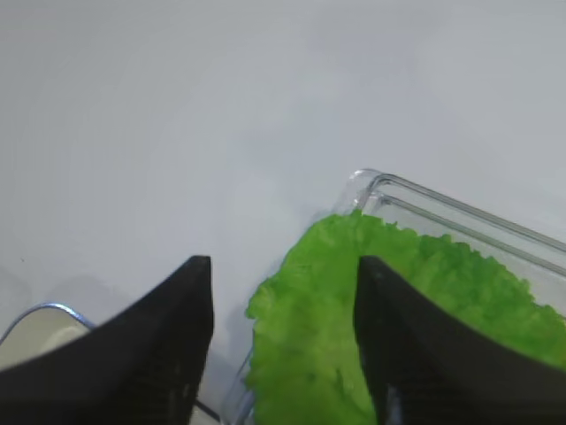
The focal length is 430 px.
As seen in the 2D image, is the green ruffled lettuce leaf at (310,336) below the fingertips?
yes
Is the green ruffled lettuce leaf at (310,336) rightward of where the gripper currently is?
yes
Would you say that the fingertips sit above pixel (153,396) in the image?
yes
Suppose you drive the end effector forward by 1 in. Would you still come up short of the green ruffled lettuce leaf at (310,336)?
yes
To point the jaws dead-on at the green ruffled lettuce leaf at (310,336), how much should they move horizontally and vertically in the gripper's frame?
right: 0.5 in, down: 2.1 in
